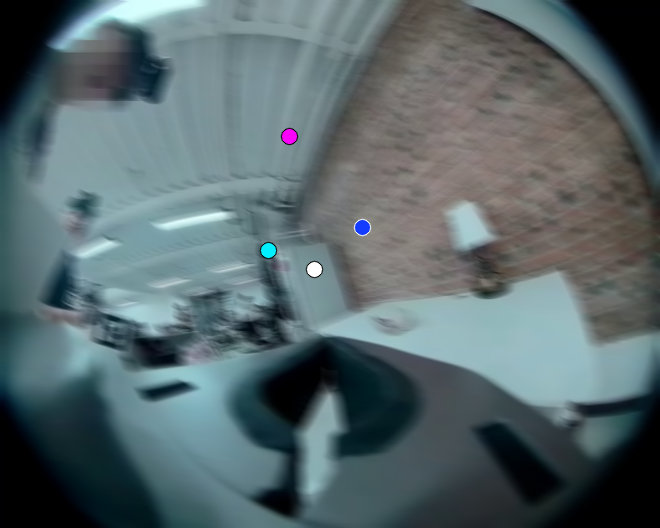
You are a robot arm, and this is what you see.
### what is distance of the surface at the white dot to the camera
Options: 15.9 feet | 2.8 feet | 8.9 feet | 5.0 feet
5.0 feet

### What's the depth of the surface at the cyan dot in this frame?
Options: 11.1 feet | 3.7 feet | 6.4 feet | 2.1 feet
6.4 feet

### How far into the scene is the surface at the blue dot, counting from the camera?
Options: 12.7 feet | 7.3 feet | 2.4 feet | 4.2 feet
4.2 feet

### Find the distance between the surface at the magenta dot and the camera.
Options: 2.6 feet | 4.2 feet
4.2 feet

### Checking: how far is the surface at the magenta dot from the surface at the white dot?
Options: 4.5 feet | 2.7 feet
4.5 feet

